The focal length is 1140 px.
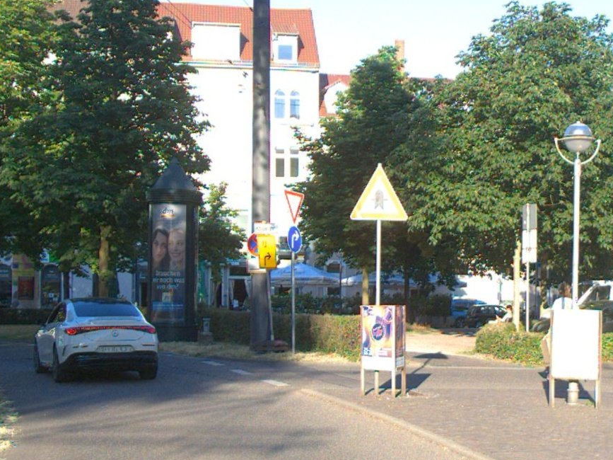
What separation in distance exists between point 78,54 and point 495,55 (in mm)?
14705

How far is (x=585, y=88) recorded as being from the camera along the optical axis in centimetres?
3217

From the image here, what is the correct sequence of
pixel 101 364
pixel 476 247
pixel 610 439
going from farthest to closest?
pixel 476 247, pixel 101 364, pixel 610 439

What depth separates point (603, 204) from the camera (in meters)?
31.9

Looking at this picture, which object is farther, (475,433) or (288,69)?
(288,69)

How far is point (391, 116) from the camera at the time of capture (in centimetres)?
4077

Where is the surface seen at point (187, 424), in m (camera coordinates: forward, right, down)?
(14.11, -1.47, 2.29)

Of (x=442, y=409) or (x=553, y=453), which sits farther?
(x=442, y=409)

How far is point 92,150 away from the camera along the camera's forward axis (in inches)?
1596

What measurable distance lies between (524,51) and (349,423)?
68.3 feet

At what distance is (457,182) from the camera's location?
114ft

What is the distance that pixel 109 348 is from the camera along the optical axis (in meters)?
19.8

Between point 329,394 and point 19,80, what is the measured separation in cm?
2849

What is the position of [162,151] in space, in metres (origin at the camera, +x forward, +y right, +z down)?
(36.89, -4.57, -2.37)

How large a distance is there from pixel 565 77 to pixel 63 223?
62.7 ft

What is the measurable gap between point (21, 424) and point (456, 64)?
77.5 ft

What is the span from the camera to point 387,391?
1838 centimetres

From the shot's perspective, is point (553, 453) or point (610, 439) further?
point (610, 439)

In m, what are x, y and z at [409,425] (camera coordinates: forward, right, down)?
(13.24, 1.21, 2.18)

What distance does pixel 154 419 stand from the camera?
48.6 feet

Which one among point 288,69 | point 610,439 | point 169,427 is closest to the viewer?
point 610,439

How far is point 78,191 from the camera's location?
1422 inches

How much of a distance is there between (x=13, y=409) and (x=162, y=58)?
79.1 feet
